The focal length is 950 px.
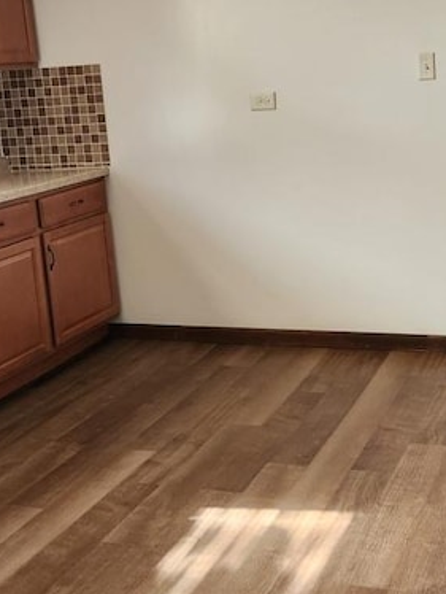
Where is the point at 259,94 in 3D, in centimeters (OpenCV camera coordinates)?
(17, -92, 426)

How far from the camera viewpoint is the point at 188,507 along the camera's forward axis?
2975 mm

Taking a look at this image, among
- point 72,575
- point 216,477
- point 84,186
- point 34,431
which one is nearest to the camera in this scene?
point 72,575

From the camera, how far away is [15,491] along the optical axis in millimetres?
3240

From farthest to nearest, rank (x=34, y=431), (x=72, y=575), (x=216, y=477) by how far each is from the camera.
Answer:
(x=34, y=431) → (x=216, y=477) → (x=72, y=575)

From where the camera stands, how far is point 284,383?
399 cm

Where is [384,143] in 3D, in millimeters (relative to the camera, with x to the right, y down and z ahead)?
(705, -668, 4060)

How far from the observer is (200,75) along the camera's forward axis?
4375mm

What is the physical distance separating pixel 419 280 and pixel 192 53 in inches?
58.3

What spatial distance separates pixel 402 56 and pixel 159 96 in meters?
1.20

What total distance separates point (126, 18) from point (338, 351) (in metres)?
1.86

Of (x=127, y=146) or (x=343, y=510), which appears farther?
(x=127, y=146)

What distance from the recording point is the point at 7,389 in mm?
4122

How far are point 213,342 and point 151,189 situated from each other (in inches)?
31.5

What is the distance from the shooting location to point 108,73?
4.57 m

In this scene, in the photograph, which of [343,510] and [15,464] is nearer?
[343,510]

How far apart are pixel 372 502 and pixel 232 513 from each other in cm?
42

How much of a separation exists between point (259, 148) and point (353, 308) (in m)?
0.85

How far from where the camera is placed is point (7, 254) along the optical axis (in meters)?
4.00

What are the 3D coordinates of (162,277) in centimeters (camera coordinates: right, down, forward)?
(-29, -10, 473)

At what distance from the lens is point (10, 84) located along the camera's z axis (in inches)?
190

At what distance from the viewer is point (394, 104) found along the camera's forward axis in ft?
13.1

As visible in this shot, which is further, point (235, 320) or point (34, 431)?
point (235, 320)
